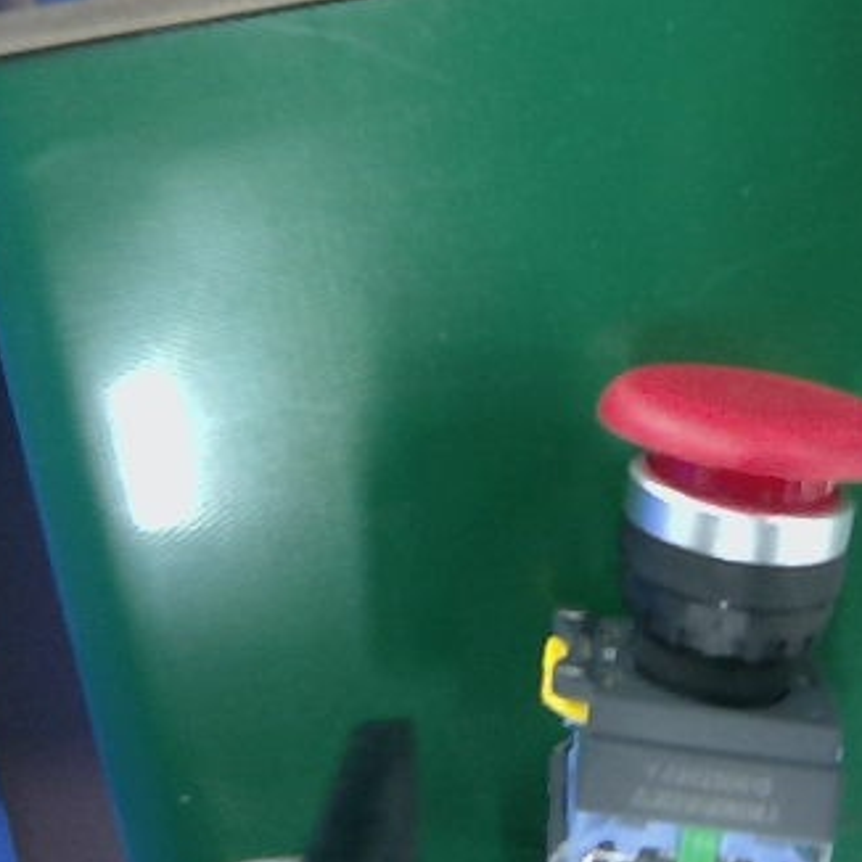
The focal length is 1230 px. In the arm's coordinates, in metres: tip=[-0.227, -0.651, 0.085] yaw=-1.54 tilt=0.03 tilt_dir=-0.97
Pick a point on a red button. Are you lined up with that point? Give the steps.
Red button: pixel (736, 437)
Going straight down, the gripper lands at: (660, 777)
Offset right in the image ~ 0.010 m
Offset up in the image ~ 0.045 m
Image right, in the arm's axes = (cos(yaw), sin(yaw)) = (cos(-1.54), sin(-1.54)) = (0.031, -1.000)
Image up, in the arm's axes = (-sin(yaw), cos(yaw)) = (1.000, 0.031)
Move = offset right * image right + offset up * image up = 0.010 * (0.031, -1.000) + 0.045 * (1.000, 0.031) = (0.045, -0.009) m
New position = tip + move = (-0.227, -0.651) + (0.045, -0.009) = (-0.182, -0.660) m
Length of the move = sqrt(0.045**2 + (-0.009)**2) = 0.046 m
Lined up (within 0.02 m)? 0.046 >= 0.02, so no
